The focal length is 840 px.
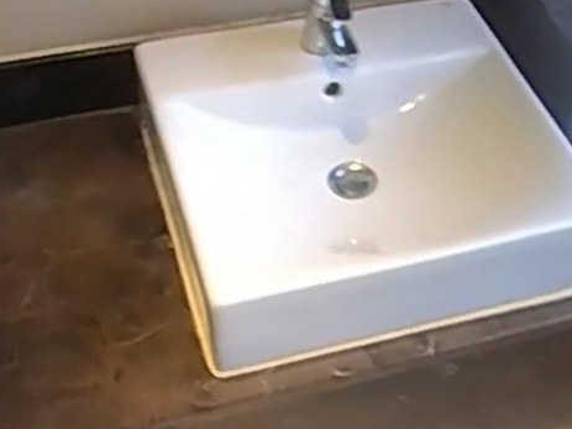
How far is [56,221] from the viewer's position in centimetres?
105.2

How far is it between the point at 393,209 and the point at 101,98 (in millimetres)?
434

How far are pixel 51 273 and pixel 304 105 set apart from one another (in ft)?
1.232

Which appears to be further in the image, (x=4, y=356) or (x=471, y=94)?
(x=471, y=94)

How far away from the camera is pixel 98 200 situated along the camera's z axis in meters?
1.081

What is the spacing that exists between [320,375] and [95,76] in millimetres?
523

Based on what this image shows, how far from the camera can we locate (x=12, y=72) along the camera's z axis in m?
1.129

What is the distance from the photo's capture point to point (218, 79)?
1.057 m

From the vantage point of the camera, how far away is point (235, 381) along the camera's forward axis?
91.6cm

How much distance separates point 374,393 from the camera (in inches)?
39.17

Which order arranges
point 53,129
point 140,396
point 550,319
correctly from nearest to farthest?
point 140,396 → point 550,319 → point 53,129

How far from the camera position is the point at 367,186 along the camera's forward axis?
1.074 meters

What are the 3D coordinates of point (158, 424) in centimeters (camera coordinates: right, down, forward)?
(-13.6, 22.5, 89.0)

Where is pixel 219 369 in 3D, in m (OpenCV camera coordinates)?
(-0.073, 0.170, 0.916)

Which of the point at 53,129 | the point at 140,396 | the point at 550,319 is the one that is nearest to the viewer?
the point at 140,396

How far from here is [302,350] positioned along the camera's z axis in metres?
0.924

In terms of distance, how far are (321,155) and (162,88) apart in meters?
0.217

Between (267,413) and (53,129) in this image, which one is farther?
(53,129)

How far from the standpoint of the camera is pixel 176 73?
1.049 metres

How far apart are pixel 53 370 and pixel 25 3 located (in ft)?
1.501

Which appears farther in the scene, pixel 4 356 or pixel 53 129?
pixel 53 129

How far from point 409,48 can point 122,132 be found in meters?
0.402

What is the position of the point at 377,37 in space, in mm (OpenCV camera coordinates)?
(120, -229, 1118)
